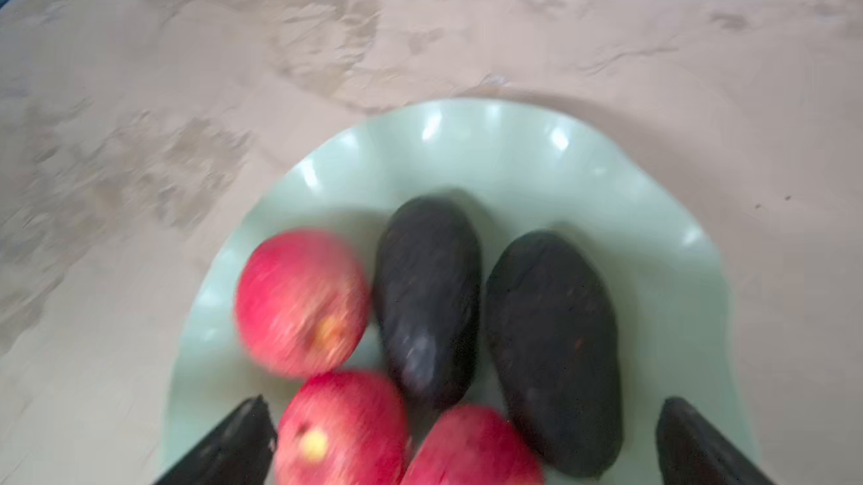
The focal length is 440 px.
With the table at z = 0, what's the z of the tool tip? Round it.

13 centimeters

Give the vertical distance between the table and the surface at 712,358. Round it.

6 centimeters

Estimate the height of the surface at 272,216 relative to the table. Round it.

6 centimeters

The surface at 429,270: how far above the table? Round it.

5 centimeters

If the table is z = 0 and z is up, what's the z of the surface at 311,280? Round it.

8 centimeters

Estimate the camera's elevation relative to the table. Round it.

24 centimeters

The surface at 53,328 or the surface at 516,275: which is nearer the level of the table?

the surface at 53,328

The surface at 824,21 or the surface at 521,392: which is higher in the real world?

the surface at 521,392

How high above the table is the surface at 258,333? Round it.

7 centimeters

